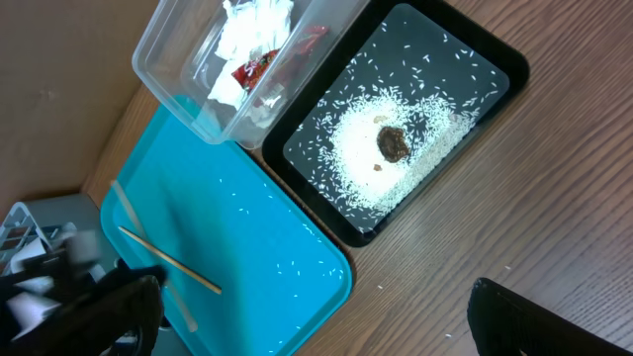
Question: Which way must you shift to be aligned with the teal tray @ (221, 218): left or right?
Answer: Left.

Question: The teal tray — how far ahead of the fingertips along the approach axis?
Answer: 35.0 cm.

